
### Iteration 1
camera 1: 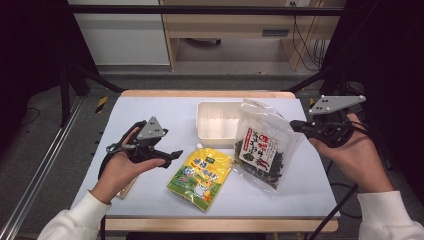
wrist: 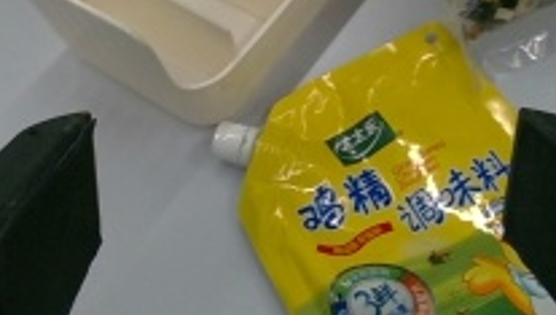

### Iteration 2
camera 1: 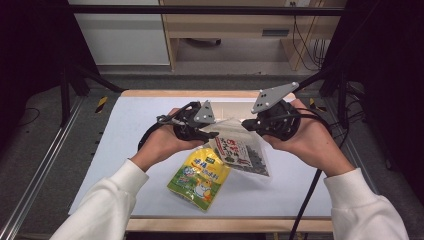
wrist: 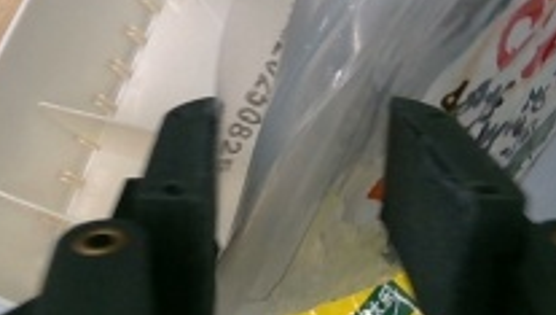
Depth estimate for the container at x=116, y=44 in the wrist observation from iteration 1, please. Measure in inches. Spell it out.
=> Eleven inches
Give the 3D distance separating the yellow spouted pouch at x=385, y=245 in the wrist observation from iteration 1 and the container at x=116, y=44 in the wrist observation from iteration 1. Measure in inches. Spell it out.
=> Six inches
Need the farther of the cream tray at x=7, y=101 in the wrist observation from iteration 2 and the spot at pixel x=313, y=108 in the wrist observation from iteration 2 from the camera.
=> The cream tray at x=7, y=101 in the wrist observation from iteration 2
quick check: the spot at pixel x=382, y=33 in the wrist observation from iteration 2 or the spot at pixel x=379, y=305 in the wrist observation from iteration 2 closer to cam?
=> The spot at pixel x=382, y=33 in the wrist observation from iteration 2
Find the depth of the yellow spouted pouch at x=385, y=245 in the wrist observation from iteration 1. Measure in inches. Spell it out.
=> Eleven inches
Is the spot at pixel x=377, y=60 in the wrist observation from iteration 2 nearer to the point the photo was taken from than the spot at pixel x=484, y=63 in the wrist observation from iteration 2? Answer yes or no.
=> Yes
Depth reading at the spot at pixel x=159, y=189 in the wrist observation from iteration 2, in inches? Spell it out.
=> Three inches
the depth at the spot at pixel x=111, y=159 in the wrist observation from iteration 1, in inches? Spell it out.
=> Thirteen inches
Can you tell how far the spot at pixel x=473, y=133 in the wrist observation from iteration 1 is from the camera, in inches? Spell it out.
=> Twelve inches
